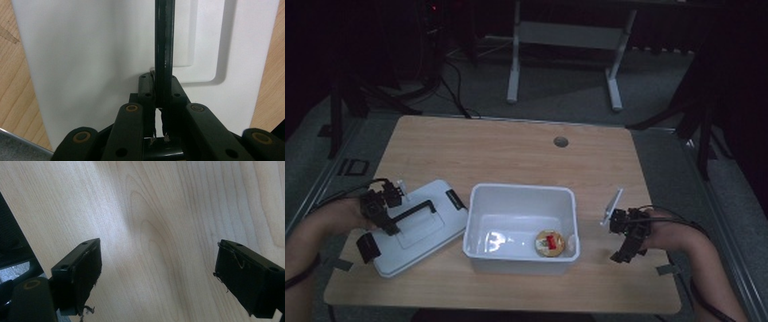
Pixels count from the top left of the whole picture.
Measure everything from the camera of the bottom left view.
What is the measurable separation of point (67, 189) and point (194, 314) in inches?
7.71

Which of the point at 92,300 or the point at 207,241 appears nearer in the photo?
the point at 207,241

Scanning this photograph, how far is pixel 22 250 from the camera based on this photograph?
0.34 metres

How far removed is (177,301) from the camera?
174 mm

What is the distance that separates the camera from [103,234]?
0.16 meters

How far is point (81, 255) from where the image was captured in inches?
2.96

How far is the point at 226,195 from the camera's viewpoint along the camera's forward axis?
5.61 inches

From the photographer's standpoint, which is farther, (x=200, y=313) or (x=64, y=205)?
(x=200, y=313)

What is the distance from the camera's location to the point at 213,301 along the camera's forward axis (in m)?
0.17

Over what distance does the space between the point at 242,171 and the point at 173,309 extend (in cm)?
15.9

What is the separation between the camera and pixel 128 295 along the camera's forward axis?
0.571 ft

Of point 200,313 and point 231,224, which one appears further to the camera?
point 200,313

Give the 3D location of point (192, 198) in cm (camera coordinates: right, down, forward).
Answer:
(4.8, -4.2, 14.4)

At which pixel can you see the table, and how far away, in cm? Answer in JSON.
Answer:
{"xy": [163, 227], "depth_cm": 15.3}

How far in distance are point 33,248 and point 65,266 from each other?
13.0cm

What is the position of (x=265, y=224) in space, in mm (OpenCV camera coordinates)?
(123, -17, 148)

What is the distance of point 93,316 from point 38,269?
0.31 meters

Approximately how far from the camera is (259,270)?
65 millimetres
